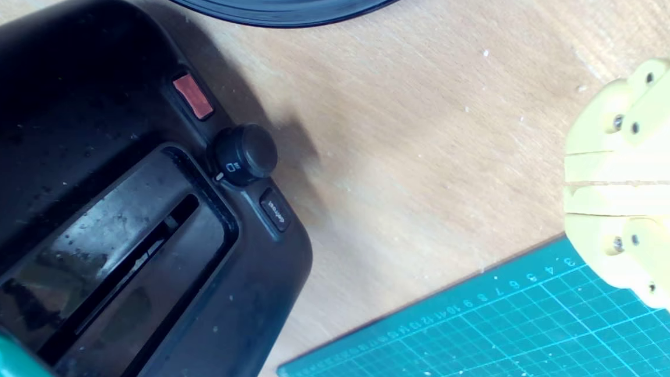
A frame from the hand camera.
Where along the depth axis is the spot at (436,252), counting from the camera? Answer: 34.2 cm
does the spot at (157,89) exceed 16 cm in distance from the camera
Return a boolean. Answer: true
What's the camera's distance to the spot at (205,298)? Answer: 23.3 cm
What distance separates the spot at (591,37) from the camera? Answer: 22.4 cm
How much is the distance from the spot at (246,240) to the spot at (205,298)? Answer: 4.7 cm
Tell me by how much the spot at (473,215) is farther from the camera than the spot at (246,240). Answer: 4.2 cm
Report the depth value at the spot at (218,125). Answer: 27.0 cm
